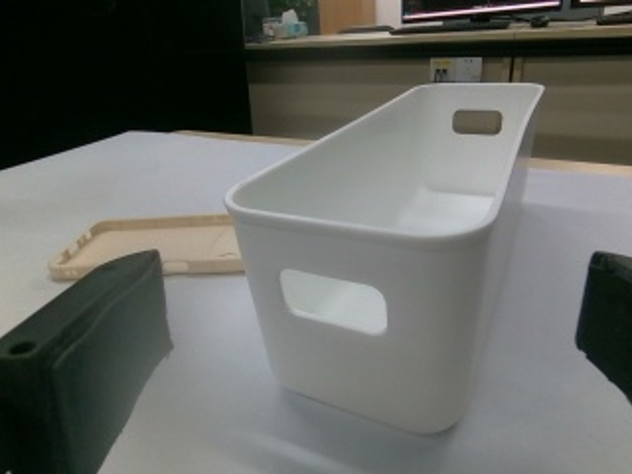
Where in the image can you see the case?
(160, 247)

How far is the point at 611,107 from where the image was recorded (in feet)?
4.176

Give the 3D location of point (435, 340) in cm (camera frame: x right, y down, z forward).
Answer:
(4.0, 3.5, 14.2)

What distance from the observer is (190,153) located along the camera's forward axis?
0.585m

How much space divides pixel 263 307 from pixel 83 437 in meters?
0.109

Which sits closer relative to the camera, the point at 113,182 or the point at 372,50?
the point at 113,182

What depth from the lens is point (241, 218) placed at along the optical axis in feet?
0.499

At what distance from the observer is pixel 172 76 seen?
159.1 centimetres

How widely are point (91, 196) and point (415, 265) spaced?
0.443 metres

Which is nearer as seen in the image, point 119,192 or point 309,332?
point 309,332

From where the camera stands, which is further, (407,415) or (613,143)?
(613,143)

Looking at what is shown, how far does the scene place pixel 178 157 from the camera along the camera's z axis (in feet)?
1.875

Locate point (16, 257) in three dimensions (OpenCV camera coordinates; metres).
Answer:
(-0.244, 0.017, 0.356)

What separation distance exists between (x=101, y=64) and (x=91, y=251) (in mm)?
1451

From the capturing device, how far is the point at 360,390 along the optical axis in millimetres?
171

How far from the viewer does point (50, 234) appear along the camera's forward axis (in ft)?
1.293

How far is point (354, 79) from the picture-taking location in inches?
63.11

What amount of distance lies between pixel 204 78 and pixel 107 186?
1159 millimetres

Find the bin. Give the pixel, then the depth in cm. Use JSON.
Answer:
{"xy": [397, 247], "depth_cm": 12.7}
